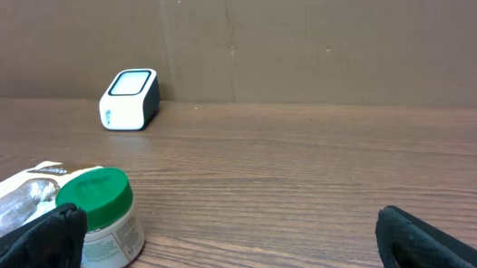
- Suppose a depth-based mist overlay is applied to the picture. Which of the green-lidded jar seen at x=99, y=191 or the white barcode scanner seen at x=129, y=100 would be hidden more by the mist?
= the white barcode scanner
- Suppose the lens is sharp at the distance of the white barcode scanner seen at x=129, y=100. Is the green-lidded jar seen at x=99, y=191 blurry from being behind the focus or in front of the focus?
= in front of the focus
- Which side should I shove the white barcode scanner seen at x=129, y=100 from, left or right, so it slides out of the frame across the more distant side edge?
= left
